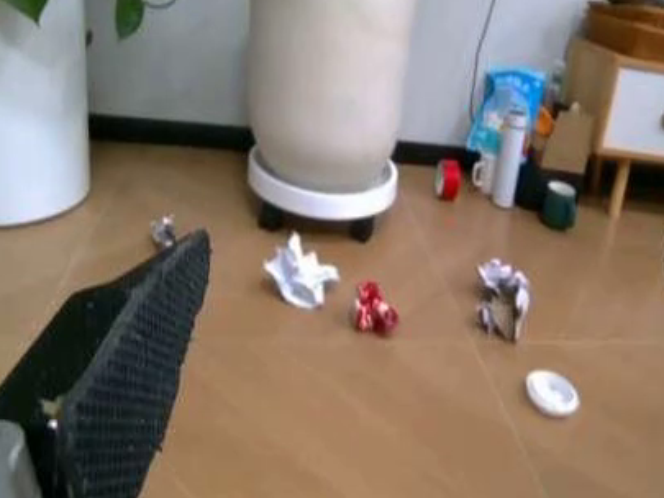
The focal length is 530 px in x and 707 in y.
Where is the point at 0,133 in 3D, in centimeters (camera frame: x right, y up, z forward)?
(-66.6, 17.6, 112.0)

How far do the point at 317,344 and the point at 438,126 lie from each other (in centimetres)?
96.2

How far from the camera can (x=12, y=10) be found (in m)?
1.06

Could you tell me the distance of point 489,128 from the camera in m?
1.60

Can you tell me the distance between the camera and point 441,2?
162.0 centimetres

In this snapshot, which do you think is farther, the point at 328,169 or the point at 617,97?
the point at 617,97

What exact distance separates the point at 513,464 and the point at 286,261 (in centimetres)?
52.2

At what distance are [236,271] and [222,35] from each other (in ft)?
2.28

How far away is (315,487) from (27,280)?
0.66 m

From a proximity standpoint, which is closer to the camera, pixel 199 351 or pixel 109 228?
pixel 199 351

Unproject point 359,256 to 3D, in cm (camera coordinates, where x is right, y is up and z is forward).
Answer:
(7.1, -1.2, 125.0)

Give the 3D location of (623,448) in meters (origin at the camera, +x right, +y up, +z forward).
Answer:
(0.490, -0.250, 0.837)

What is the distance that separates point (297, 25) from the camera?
3.680 feet

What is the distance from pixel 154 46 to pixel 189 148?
24.0 cm

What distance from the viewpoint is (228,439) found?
788 millimetres

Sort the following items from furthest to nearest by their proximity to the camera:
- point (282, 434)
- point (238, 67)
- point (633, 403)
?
point (238, 67), point (633, 403), point (282, 434)

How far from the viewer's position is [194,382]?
876 mm

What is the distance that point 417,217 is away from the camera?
1.45 metres

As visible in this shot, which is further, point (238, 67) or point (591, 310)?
point (238, 67)

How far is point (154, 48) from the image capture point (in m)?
1.59

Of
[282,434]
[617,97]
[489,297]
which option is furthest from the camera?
[617,97]

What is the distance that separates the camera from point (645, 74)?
143.4 centimetres

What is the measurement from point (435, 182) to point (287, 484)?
108.3 centimetres
